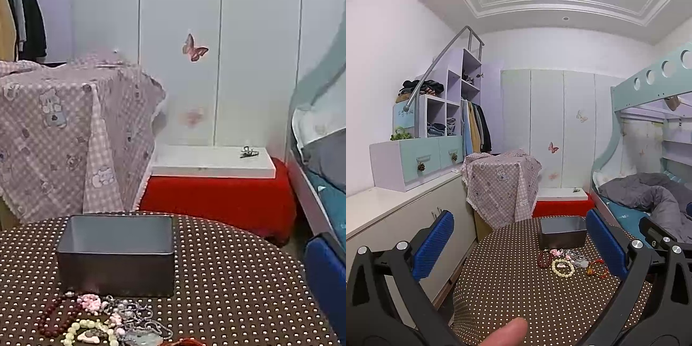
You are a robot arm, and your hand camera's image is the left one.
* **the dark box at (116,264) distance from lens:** 44.3 cm.
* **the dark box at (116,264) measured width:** 14.2 cm.
